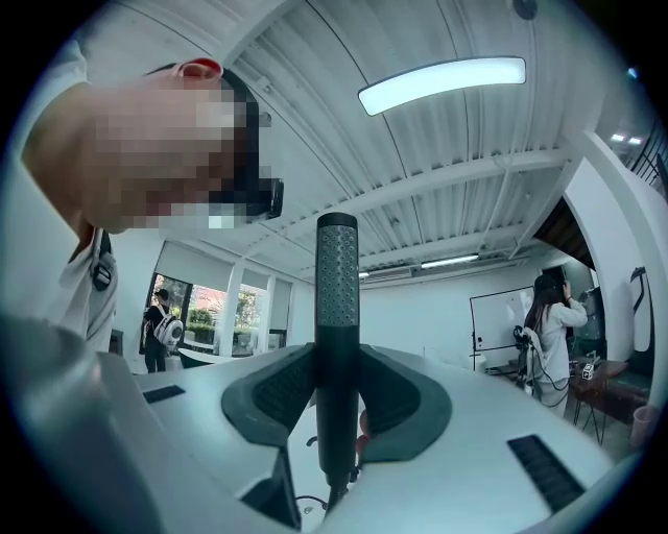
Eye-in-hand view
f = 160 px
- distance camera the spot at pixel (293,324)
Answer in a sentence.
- The spot at pixel (293,324) has a depth from the camera of 4551 millimetres.
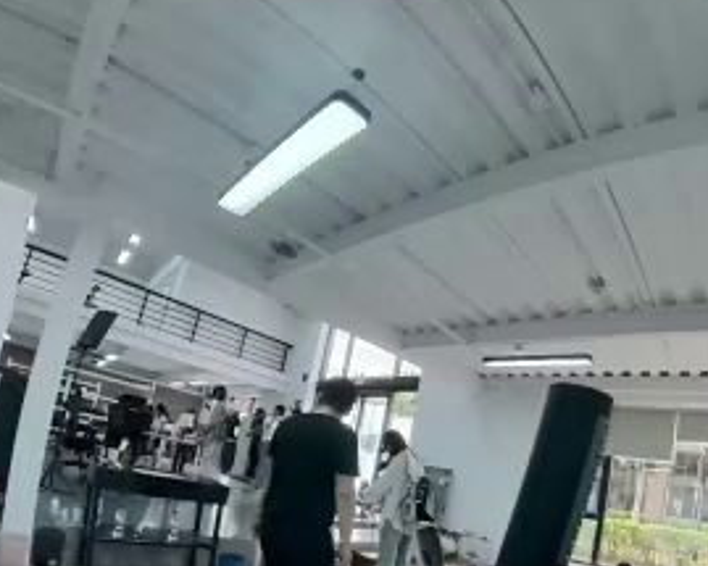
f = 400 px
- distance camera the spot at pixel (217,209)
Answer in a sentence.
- The spot at pixel (217,209) has a depth from the camera of 3201 millimetres.
